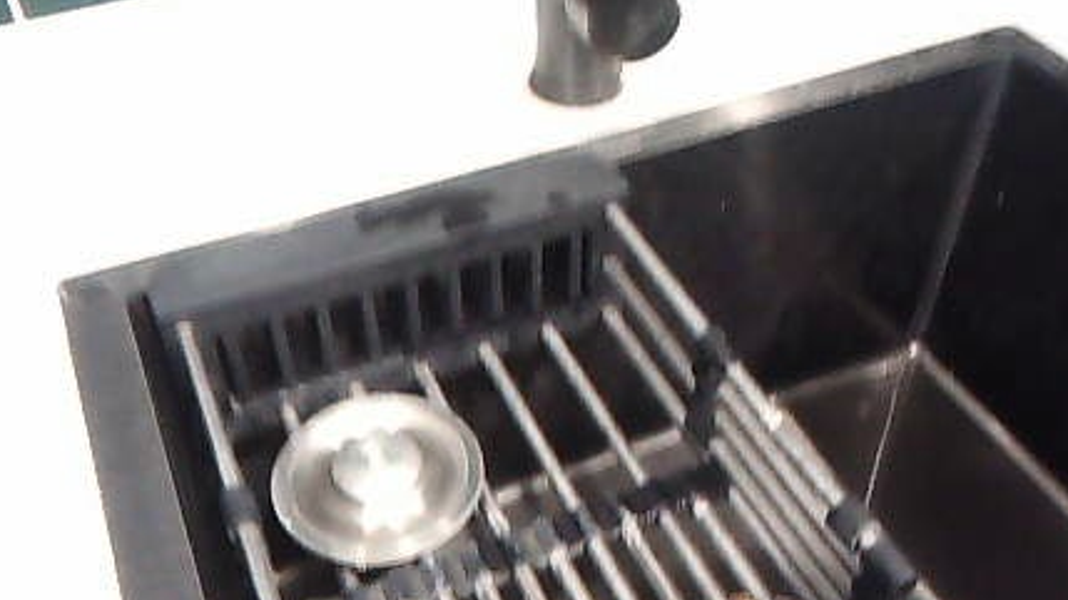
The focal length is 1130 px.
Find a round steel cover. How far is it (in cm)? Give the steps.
Pixel: (379, 474)
Edge pixels: (272, 480), (481, 480)
Size in the image = 481 − 272 = 209 px
Real size ≈ 8.6 cm
Distance = focal length × real size / size in the image = 1130 × 8.6 / 209 = 46.5 cm
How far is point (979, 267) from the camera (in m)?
0.641
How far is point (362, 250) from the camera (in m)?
0.477
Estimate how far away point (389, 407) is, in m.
0.490
